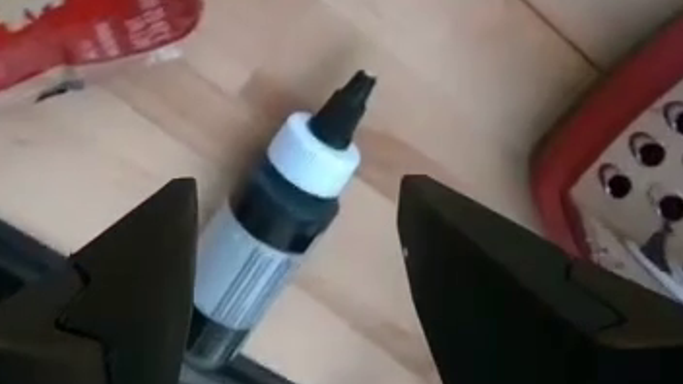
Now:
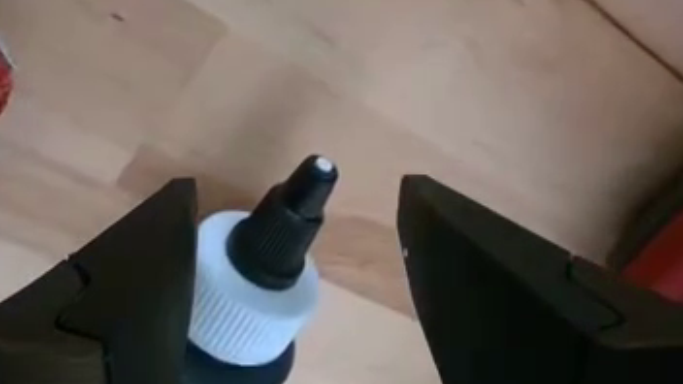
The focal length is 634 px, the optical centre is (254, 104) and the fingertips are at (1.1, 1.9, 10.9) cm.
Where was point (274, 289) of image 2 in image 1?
[333, 152]
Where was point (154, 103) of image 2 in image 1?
[270, 41]
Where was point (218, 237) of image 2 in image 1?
[302, 120]
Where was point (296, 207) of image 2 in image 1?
[351, 98]
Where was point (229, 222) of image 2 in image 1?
[307, 114]
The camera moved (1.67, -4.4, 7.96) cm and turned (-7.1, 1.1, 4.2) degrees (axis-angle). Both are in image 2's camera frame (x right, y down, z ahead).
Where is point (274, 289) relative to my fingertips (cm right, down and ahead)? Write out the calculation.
Same point in image 1: (333, 152)
Lens distortion: small
Corrected for the turn = (333, 152) rotated by (7.1, -1.1, -4.2) degrees = (321, 68)
Parallax in y = 68 - 289 = -221 px
Pixels from centre = 68 - 104 = -36 px
Depth = (focal length * move down - pixels from centre * move ahead) / parallax = (634 * (-4.4) - (-36) * 7.96) / (-221) = (-2789.6 - (-286.56)) / (-221) = -2503.04 / (-221) = 11.3 cm
Right of the camera = (x - centre x) * depth / focal length = (274 - 254) * 11.3 / 634 = 0.4 cm
Down from the camera = (y - centre y) * depth / focal length = (289 - 104) * 11.3 / 634 = 3.3 cm
Offset = (right, down, depth) - fingertips = (0.4, 3.3, 11.3) - (1.1, 1.9, 10.9) = (-0.7, 1.4, 0.4) cm
Between the fingers? maybe
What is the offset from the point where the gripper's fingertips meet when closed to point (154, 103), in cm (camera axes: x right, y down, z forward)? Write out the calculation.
Same point in image 1: (270, 41)
Lens distortion: small
Corrected for the turn = (270, 41) rotated by (7.1, -1.1, -4.2) degrees = (250, -40)
Parallax in y = -40 - 103 = -143 px
Pixels from centre = -40 - 104 = -144 px
Depth = (focal length * move down - pixels from centre * move ahead) / parallax = (634 * (-4.4) - (-144) * 7.96) / (-143) = (-2789.6 - (-1146.24)) / (-143) = -1643.36 / (-143) = 11.5 cm
Right of the camera = (x - centre x) * depth / focal length = (154 - 254) * 11.5 / 634 = -1.8 cm
Down from the camera = (y - centre y) * depth / focal length = (103 - 104) * 11.5 / 634 = 0.0 cm
Offset = (right, down, depth) - fingertips = (-1.8, 0.0, 11.5) - (1.1, 1.9, 10.9) = (-2.9, -1.9, 0.6) cm
Between the fingers? maybe
